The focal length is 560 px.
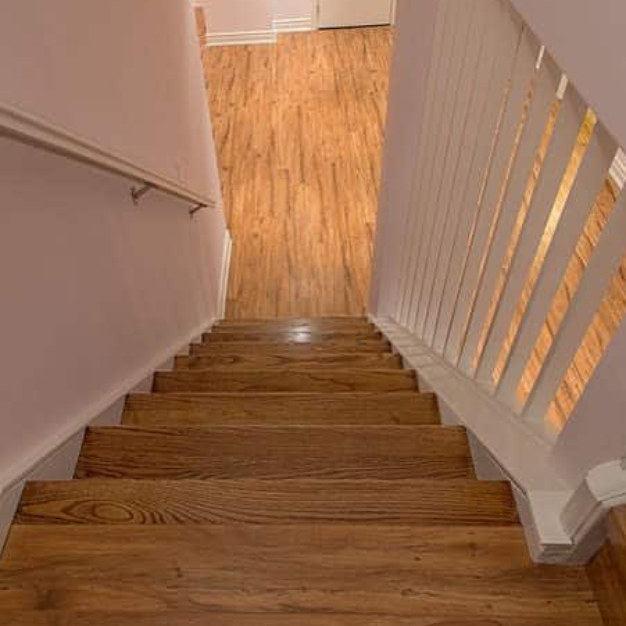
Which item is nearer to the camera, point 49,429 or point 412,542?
point 412,542

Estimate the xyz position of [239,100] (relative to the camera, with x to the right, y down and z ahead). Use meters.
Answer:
(-0.74, -2.13, 5.48)

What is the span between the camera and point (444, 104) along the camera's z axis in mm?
1612

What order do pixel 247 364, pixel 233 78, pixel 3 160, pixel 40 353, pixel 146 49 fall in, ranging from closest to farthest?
pixel 3 160, pixel 40 353, pixel 146 49, pixel 247 364, pixel 233 78

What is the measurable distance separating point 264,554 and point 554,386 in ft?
2.21

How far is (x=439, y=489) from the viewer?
1235mm

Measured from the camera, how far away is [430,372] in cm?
210

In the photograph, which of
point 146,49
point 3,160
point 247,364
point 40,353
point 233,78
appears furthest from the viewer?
point 233,78

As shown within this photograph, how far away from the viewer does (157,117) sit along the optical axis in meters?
2.15

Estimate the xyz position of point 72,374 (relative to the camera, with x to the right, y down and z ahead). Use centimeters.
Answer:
(-62, 16, 145)

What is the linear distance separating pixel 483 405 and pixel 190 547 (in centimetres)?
86

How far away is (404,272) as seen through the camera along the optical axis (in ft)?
8.33

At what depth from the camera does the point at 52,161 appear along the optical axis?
4.12ft

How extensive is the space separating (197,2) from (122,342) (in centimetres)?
580

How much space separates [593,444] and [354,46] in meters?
6.13

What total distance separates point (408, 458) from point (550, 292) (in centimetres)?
57

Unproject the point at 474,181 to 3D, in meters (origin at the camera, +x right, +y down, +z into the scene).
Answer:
(0.42, -0.34, 1.47)

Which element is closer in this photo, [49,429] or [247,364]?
[49,429]

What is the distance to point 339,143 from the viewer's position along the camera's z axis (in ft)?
16.3

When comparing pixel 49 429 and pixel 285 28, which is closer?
pixel 49 429

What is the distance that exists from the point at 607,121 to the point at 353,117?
15.8 ft

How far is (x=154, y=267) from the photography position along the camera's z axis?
84.3 inches

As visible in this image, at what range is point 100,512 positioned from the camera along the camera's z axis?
1.15 meters
